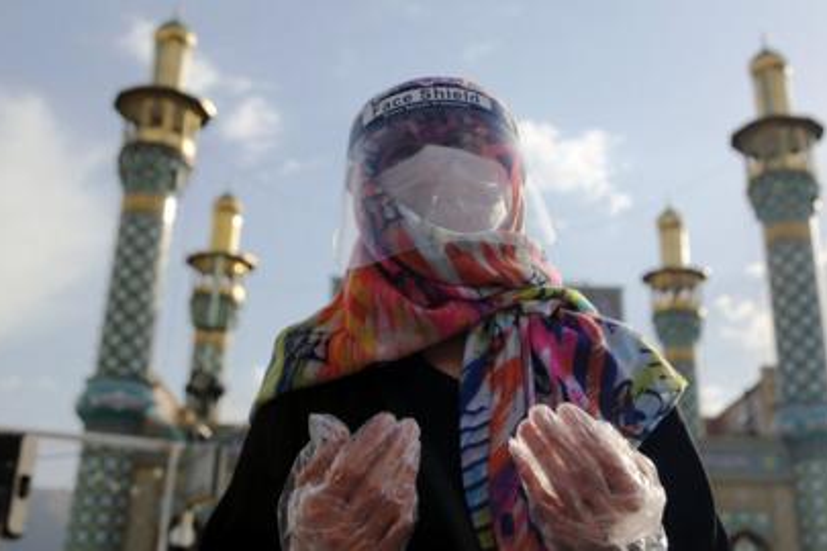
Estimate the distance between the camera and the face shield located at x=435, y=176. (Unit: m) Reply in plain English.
Maybe 1.64 meters.

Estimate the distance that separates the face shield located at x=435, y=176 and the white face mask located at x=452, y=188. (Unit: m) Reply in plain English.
roughly 0.02 meters

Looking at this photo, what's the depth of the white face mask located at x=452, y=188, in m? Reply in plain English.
Roughly 1.64 meters from the viewpoint.

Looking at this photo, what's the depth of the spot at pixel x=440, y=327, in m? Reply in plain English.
It's 1.60 meters away.

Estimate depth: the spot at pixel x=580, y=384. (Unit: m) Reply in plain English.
Depth: 1.59 meters.

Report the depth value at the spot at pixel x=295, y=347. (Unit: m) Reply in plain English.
1.63 meters or so.

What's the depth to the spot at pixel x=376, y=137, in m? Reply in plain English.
The spot at pixel x=376, y=137 sits about 1.66 meters away.

